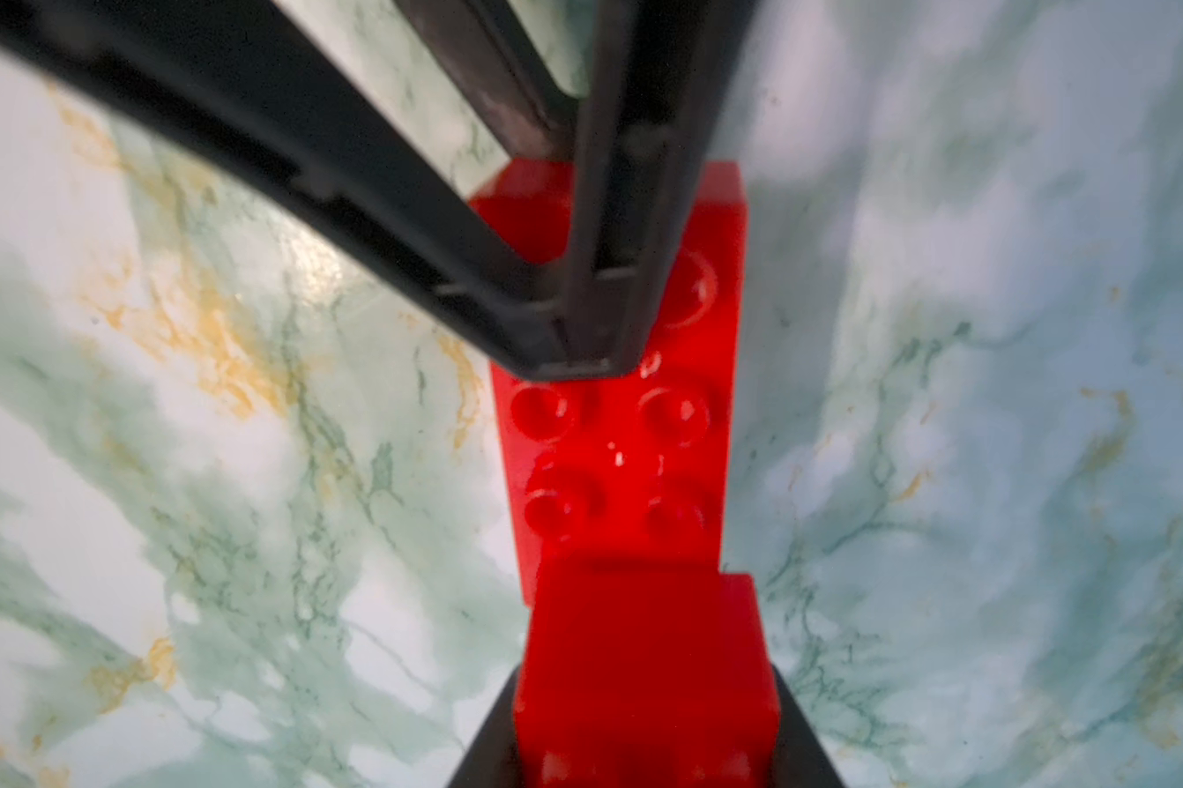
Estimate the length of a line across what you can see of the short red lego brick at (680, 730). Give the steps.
True size ≈ 3.1 cm
Opposite edges: (516, 730), (777, 730)
Size in the image = 777 - 516 = 261 px
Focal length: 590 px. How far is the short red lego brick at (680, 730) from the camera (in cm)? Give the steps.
Distance from the camera = focal length × true size / size in the image = 590 × 3.1 / 261 = 7.0 cm
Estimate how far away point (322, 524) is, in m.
0.137
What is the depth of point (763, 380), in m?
0.121
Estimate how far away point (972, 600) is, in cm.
15.2
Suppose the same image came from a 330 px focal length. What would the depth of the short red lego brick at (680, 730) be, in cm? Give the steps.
Distance from the camera = focal length × true size / size in the image = 330 × 3.1 / 261 = 3.9 cm
